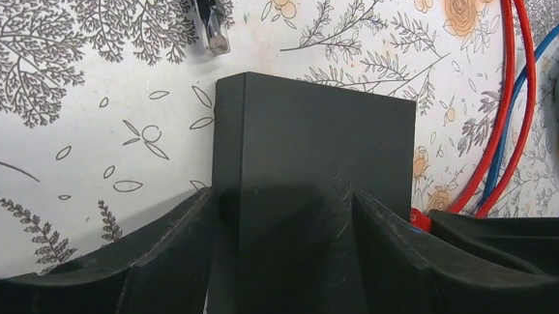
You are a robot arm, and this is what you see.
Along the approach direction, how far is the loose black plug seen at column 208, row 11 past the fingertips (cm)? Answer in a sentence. Along where the gripper points, the separation between its tips and the loose black plug seen at column 208, row 11 is 4.7 cm.
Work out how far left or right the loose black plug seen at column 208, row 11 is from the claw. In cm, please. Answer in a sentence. Compared with the fingertips, the loose black plug seen at column 208, row 11 sits off to the side by 2.9 cm to the left.
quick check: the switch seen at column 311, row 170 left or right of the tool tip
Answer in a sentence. To line up with the switch seen at column 311, row 170, the gripper must shift right.
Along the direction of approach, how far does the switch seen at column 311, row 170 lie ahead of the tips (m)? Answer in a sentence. The fingertips would draw level with the switch seen at column 311, row 170 after a forward move of 0.010 m.
